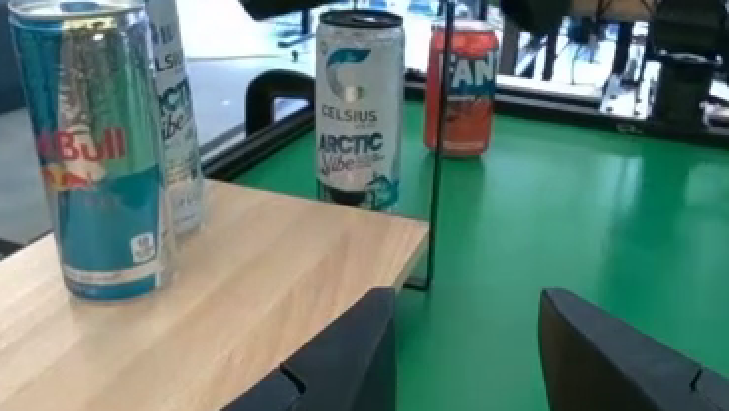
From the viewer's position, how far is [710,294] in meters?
0.43

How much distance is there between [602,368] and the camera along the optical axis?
0.08 metres

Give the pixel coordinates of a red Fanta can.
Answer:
[459,88]

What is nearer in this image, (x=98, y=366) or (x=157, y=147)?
(x=98, y=366)

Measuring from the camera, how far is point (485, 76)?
60.9 centimetres

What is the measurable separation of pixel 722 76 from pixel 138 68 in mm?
646

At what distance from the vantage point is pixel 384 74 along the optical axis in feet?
1.33

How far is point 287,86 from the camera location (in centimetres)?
74.4

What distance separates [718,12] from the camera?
610mm

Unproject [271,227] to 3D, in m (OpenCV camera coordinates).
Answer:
(-0.056, 0.013, 0.400)

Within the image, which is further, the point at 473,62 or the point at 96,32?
the point at 473,62

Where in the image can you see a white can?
[161,66]

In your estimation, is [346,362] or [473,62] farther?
[473,62]

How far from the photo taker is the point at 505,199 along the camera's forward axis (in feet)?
1.85

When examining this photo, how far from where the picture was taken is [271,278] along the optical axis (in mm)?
348

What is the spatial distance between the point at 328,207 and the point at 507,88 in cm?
48.7

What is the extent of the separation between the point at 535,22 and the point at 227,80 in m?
3.73

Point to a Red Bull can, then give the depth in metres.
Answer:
(94,141), 0.288 metres

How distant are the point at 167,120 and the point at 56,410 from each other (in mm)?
155

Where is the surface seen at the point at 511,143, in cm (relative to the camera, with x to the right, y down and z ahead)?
(16.2, -6.8, 69.7)
